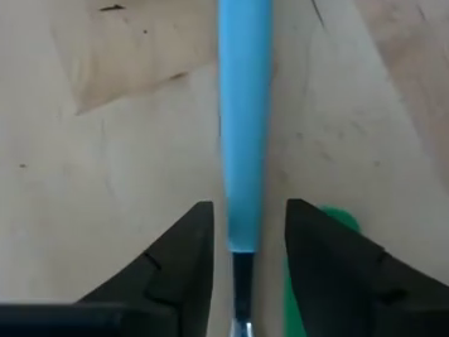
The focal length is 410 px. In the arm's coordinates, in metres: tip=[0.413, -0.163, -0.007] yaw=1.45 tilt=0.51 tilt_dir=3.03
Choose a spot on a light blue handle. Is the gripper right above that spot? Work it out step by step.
Light blue handle: at (245, 80)
Where the gripper would land: (252, 216)
Offset right in the picture ~ -0.002 m
Offset up in the picture ~ 0.036 m
Picture right, in the arm's axes = (cos(yaw), sin(yaw)) = (cos(1.45), sin(1.45)) = (0.121, 0.993)
Picture up, in the arm's axes = (-sin(yaw), cos(yaw)) = (-0.993, 0.121)
Move = offset right * picture right + offset up * picture up = -0.002 * (0.121, 0.993) + 0.036 * (-0.993, 0.121) = (-0.036, 0.002) m
Target = tip + move = (0.413, -0.163) + (-0.036, 0.002) = (0.377, -0.161) m
Length of the move = sqrt((-0.036)**2 + 0.002**2) = 0.036 m
Lined up (within 0.02 m)? 0.036 >= 0.02, so no
